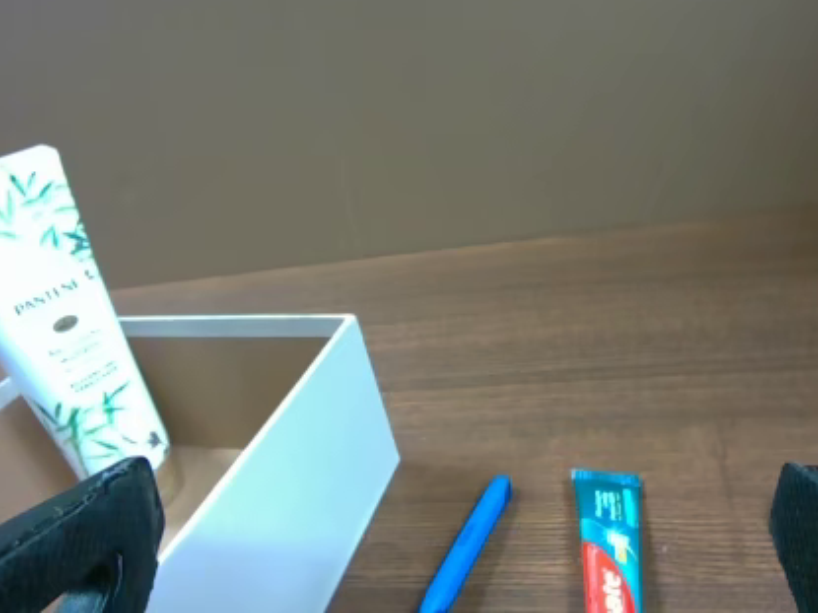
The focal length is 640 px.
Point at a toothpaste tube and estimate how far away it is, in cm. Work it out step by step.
Position in the image: (610, 491)
Edge pixels: (582, 541), (639, 540)
Span in the image = √((639 - 582)² + (541 - 540)²) = 57 px
Physical span ≈ 2.6 cm
Distance from the camera = focal length · physical span / span in the image = 640 · 2.6 / 57 = 29.2 cm
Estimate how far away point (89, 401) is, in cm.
33.0
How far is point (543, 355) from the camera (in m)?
0.448
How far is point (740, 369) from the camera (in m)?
0.399
